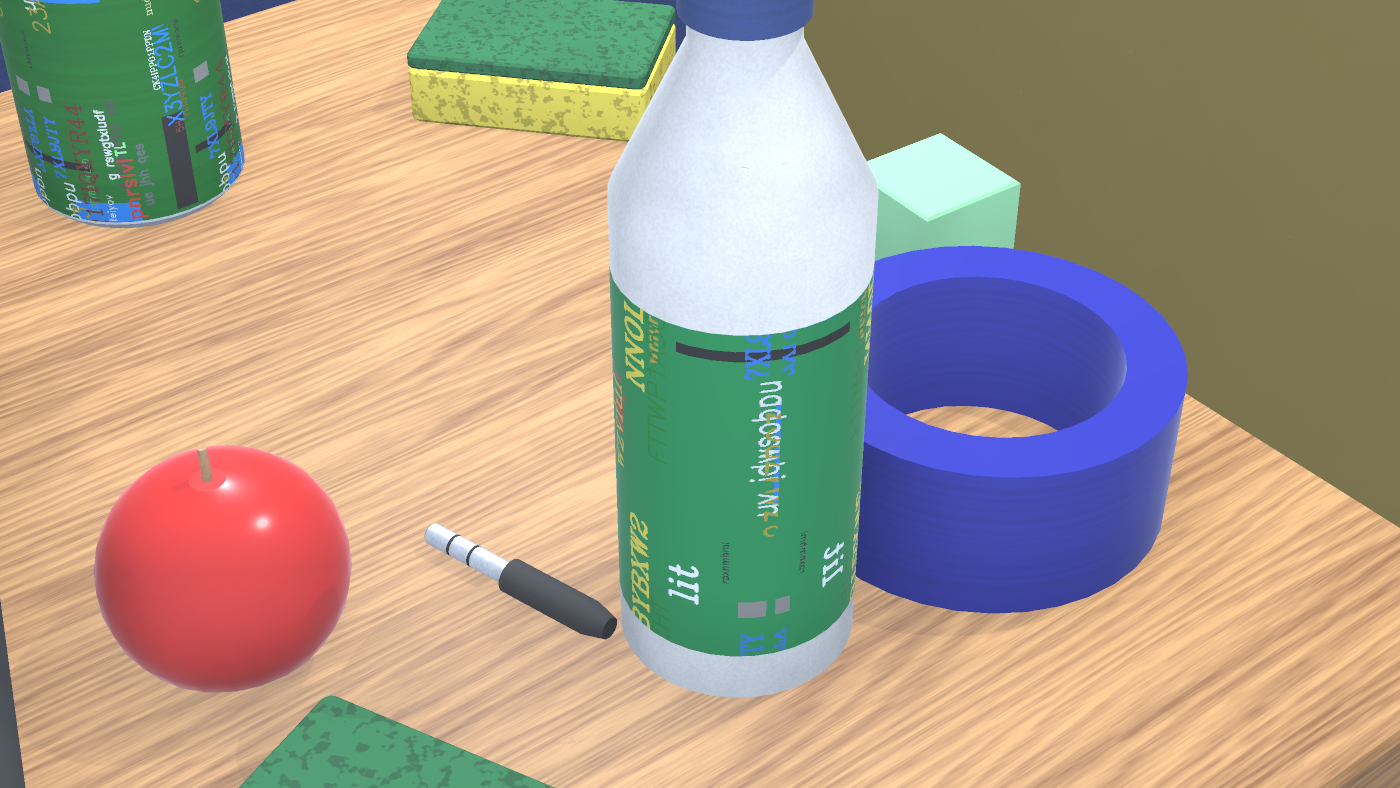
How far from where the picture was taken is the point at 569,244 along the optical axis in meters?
0.701

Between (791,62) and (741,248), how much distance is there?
4.2 centimetres

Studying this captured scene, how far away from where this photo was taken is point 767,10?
0.430m

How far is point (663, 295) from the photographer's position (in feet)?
1.510

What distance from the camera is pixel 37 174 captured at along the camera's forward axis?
0.707 metres

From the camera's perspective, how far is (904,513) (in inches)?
21.36

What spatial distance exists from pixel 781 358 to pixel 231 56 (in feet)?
1.379

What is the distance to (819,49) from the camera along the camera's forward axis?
3.427 feet

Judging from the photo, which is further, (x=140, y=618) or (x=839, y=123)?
(x=140, y=618)

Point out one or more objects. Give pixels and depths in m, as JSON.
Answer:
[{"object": "sponge", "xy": [541, 65], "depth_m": 0.743}]

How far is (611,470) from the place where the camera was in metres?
0.604

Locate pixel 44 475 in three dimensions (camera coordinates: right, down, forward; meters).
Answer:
(-0.194, 0.024, 0.602)

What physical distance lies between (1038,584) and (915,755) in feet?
0.214

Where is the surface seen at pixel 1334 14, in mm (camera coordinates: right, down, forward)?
(242, -144, 776)

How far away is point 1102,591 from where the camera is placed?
56.2 cm

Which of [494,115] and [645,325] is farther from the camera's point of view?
[494,115]

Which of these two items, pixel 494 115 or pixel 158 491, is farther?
pixel 494 115
